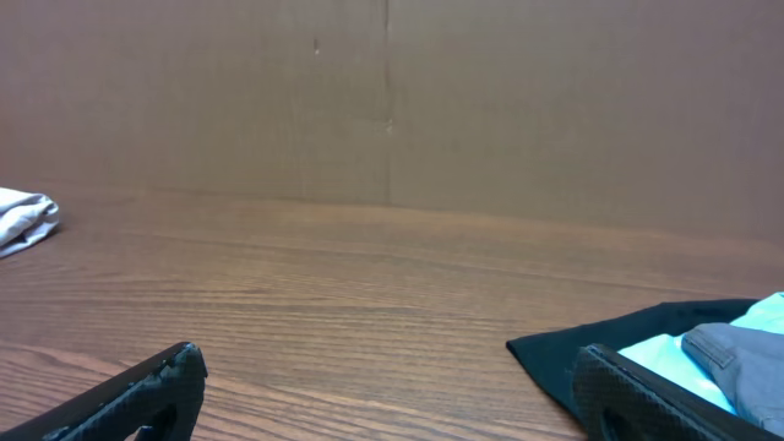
Input: How far must the fingertips go to be at the light blue garment at 657,353?
1: 33.7 centimeters
2: 62.9 centimeters
Output: 1
Input: How far are the fingers' ends from the grey garment at 739,353?
1: 21.0 centimeters
2: 34.3 centimeters
Output: 2
